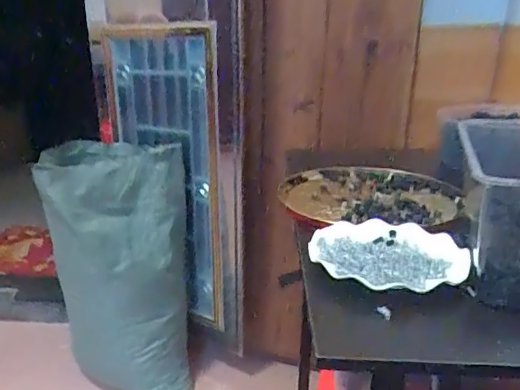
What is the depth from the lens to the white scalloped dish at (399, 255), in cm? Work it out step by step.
Edges: (307, 245), (471, 265)
Physical span across the view ≈ 20.7 cm
Span in the image = √((471 − 307)² + (265 − 245)²) = 165 px
Focal length ≈ 510 px
Distance = focal length × physical span ÷ span in the image = 510 × 20.7 ÷ 165 = 64.0 cm
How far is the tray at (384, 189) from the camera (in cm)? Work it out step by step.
Edges: (278, 193), (463, 199)
Physical span across the view ≈ 32.5 cm
Span in the image = √((463 − 278)² + (199 − 193)²) = 185 px
Distance = focal length × physical span ÷ span in the image = 510 × 32.5 ÷ 185 = 89.6 cm
